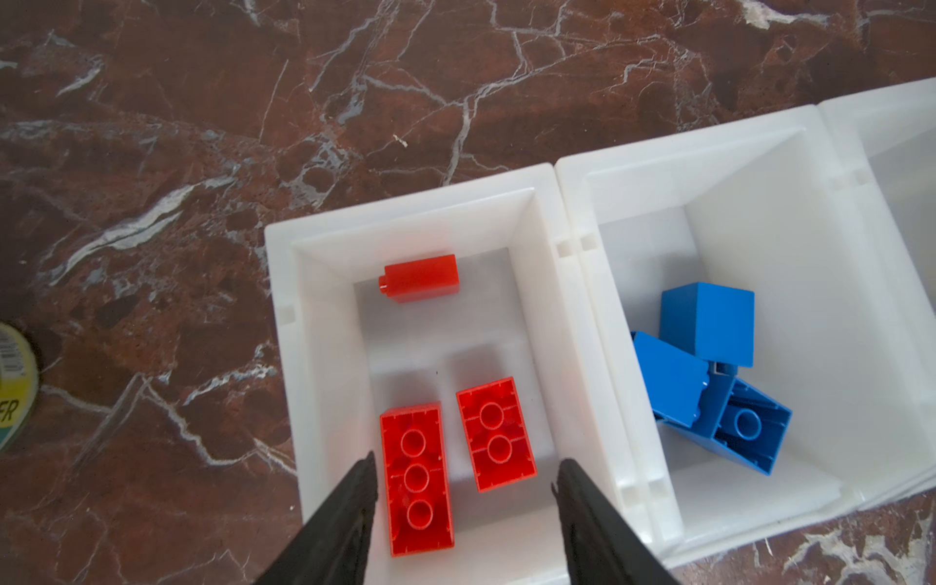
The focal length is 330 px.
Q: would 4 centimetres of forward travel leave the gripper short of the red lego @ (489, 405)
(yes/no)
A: yes
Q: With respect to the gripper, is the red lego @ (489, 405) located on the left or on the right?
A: right
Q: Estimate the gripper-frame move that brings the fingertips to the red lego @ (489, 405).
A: right by 1.4 centimetres / down by 4.3 centimetres / forward by 7.1 centimetres
